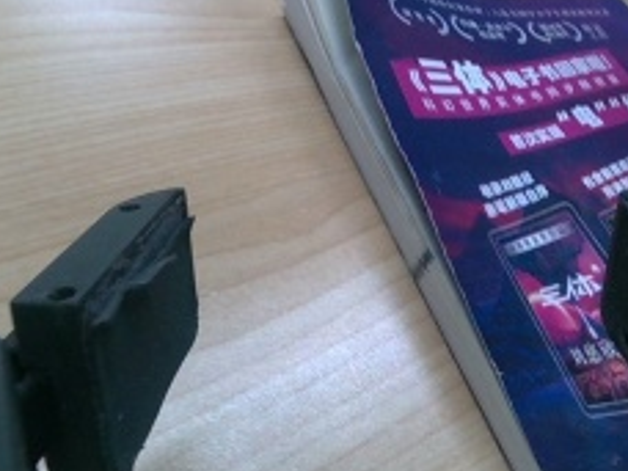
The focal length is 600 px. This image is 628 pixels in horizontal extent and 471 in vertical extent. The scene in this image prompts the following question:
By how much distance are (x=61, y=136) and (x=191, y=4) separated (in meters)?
0.082

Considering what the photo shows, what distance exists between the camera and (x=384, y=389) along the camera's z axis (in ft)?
0.497

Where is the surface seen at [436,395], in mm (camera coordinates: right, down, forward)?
(32, 42, 153)

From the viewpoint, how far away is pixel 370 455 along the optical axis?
14.1 centimetres

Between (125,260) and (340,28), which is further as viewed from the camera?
(340,28)

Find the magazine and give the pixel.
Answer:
[549,224]

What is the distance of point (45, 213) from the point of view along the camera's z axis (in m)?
0.165

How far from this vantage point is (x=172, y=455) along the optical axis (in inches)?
5.27

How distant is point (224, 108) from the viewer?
20.2cm

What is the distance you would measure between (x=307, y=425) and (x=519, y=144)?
0.124 meters

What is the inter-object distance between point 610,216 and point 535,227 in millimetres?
32

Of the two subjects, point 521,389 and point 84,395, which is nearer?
point 84,395

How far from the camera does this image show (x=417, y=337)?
0.163m

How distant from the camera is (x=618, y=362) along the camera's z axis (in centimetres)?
15.8

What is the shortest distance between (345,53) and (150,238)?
12.9 centimetres

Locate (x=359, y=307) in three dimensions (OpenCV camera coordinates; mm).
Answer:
(13, 20, 165)

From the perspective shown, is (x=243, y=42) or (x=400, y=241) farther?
(x=243, y=42)

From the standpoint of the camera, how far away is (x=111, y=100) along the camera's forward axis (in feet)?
0.636
